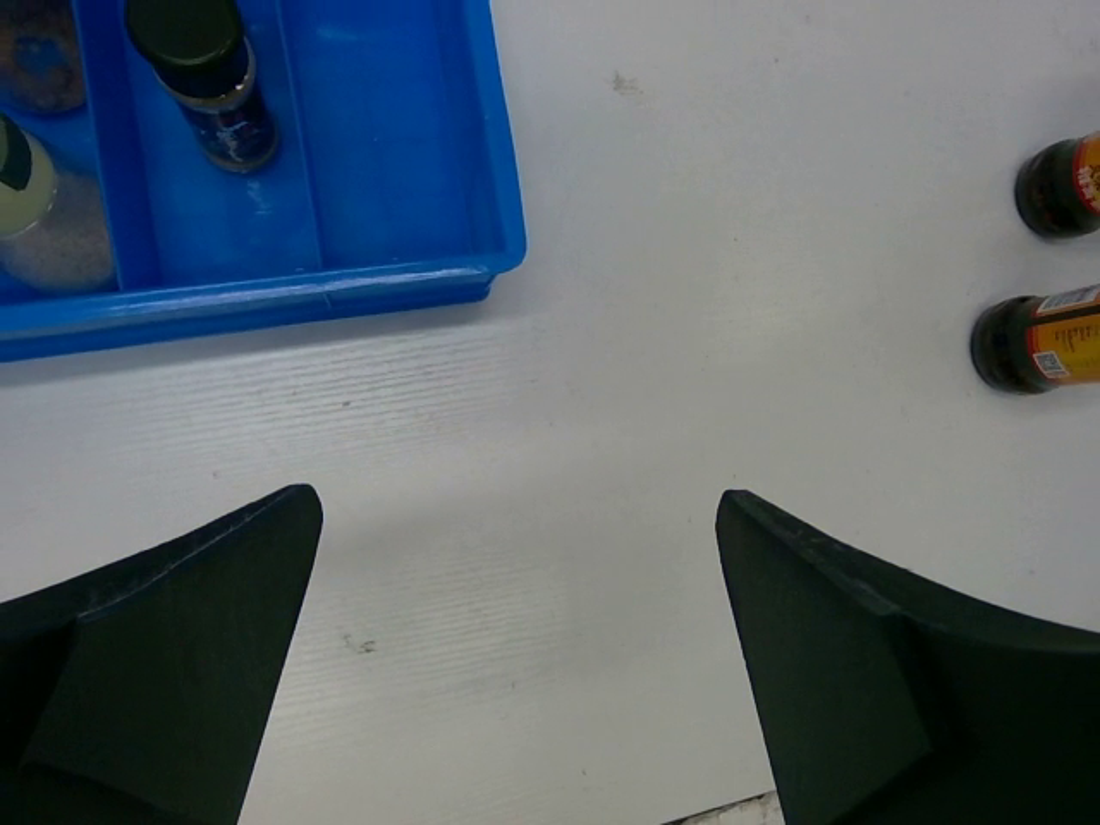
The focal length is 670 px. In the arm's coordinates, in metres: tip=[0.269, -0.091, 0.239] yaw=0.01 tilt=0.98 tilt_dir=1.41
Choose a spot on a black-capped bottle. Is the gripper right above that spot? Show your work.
Black-capped bottle: at (203, 71)
Where the gripper would land: (432, 486)
Gap right in the image ≈ -0.098 m
Gap up in the image ≈ 0.157 m
Image right, in the arm's axes = (cos(yaw), sin(yaw)) = (cos(0.01), sin(0.01)) = (1.000, 0.010)
Image up, in the arm's axes = (-sin(yaw), cos(yaw)) = (-0.010, 1.000)
Move = gap right * image right + gap up * image up = -0.098 * (1.000, 0.010) + 0.157 * (-0.010, 1.000) = (-0.100, 0.156) m
New position = tip + move = (0.269, -0.091) + (-0.100, 0.156) = (0.169, 0.065) m
Length of the move = sqrt((-0.100)^2 + 0.156^2) = 0.185 m
Lined up (within 0.02 m)? 0.185 >= 0.02, so no
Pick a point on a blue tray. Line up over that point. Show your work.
Blue tray: at (415, 277)
Where the gripper would land: (432, 486)
Gap right in the image ≈ -0.016 m
Gap up in the image ≈ 0.090 m
Image right, in the arm's axes = (cos(yaw), sin(yaw)) = (cos(0.01), sin(0.01)) = (1.000, 0.010)
Image up, in the arm's axes = (-sin(yaw), cos(yaw)) = (-0.010, 1.000)
Move = gap right * image right + gap up * image up = -0.016 * (1.000, 0.010) + 0.090 * (-0.010, 1.000) = (-0.017, 0.090) m
New position = tip + move = (0.269, -0.091) + (-0.017, 0.090) = (0.252, -0.001) m
Length of the move = sqrt((-0.017)^2 + 0.090^2) = 0.092 m
Already lined up (within 0.02 m)? 0.092 >= 0.02, so no
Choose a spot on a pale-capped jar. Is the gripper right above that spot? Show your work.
Pale-capped jar: at (35, 191)
Where the gripper would land: (432, 486)
Gap right in the image ≈ -0.158 m
Gap up in the image ≈ 0.111 m
Image right, in the arm's axes = (cos(yaw), sin(yaw)) = (cos(0.01), sin(0.01)) = (1.000, 0.010)
Image up, in the arm's axes = (-sin(yaw), cos(yaw)) = (-0.010, 1.000)
Move = gap right * image right + gap up * image up = -0.158 * (1.000, 0.010) + 0.111 * (-0.010, 1.000) = (-0.159, 0.109) m
New position = tip + move = (0.269, -0.091) + (-0.159, 0.109) = (0.110, 0.018) m
Length of the move = sqrt((-0.159)^2 + 0.109^2) = 0.193 m
Lined up (within 0.02 m)? 0.193 >= 0.02, so no
